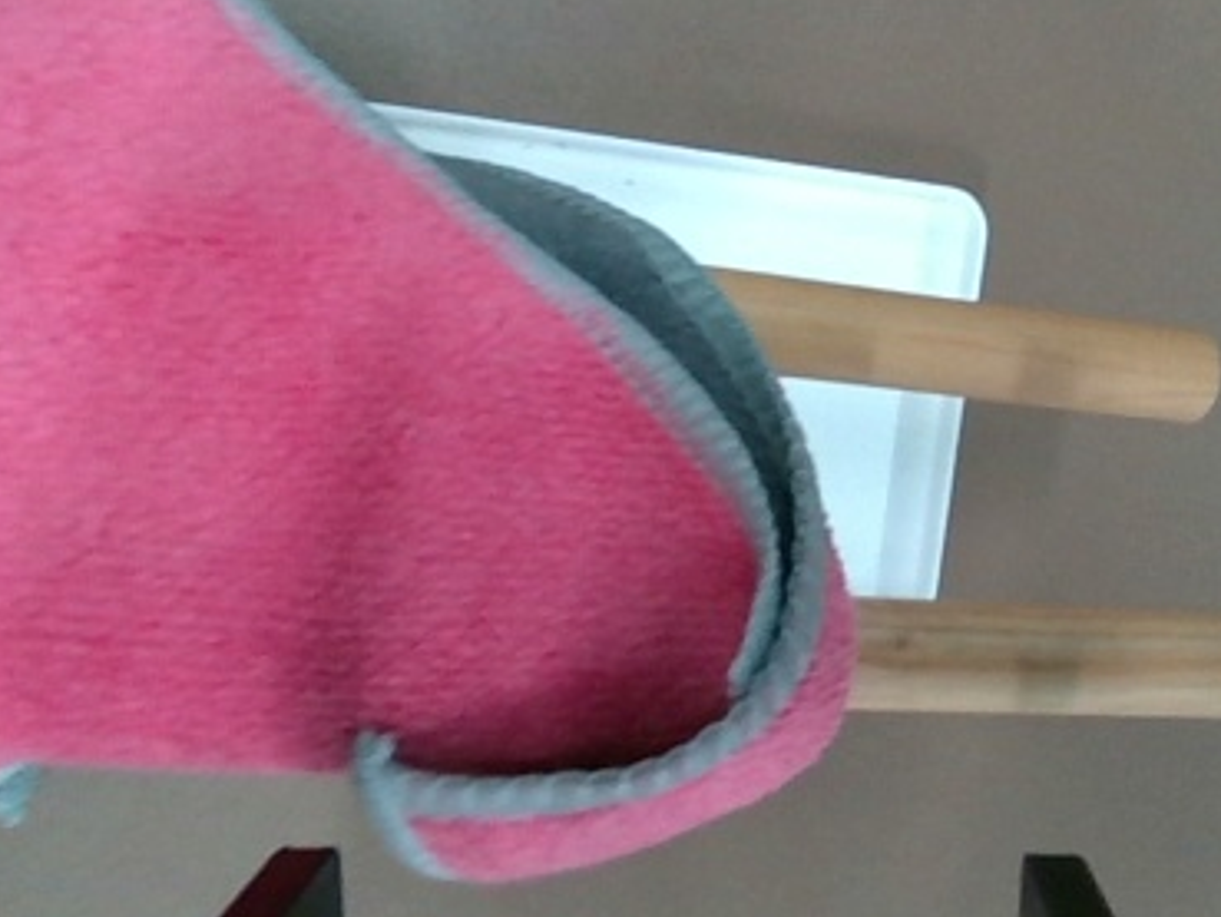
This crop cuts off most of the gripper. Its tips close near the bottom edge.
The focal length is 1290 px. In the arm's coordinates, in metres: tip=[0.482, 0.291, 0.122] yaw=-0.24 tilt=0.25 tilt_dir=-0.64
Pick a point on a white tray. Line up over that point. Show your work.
White tray: at (772, 216)
Where the gripper would land: (588, 583)
Offset right in the picture ≈ 0.043 m
Offset up in the picture ≈ 0.081 m
Picture right, in the arm's axes = (cos(yaw), sin(yaw)) = (cos(-0.24), sin(-0.24)) = (0.971, -0.238)
Picture up, in the arm's axes = (-sin(yaw), cos(yaw)) = (0.238, 0.971)
Move = offset right × picture right + offset up × picture up = 0.043 × (0.971, -0.238) + 0.081 × (0.238, 0.971) = (0.061, 0.068) m
Target = tip + move = (0.482, 0.291) + (0.061, 0.068) = (0.543, 0.359) m
Distance to move = √(0.061² + 0.068²) = 0.091 m
Lined up to begin with (within 0.02 m)? 0.091 ≥ 0.02, so no
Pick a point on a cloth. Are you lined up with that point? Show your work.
Cloth: at (163, 422)
Where the gripper would land: (588, 583)
Offset right in the picture ≈ -0.056 m
Offset up in the picture ≈ 0.065 m
Picture right, in the arm's axes = (cos(yaw), sin(yaw)) = (cos(-0.24), sin(-0.24)) = (0.971, -0.238)
Picture up, in the arm's axes = (-sin(yaw), cos(yaw)) = (0.238, 0.971)
Move = offset right × picture right + offset up × picture up = -0.056 × (0.971, -0.238) + 0.065 × (0.238, 0.971) = (-0.039, 0.076) m
Target = tip + move = (0.482, 0.291) + (-0.039, 0.076) = (0.443, 0.367) m
Distance to move = √((-0.039)² + 0.076²) = 0.085 m
Lined up (within 0.02 m)? 0.085 ≥ 0.02, so no
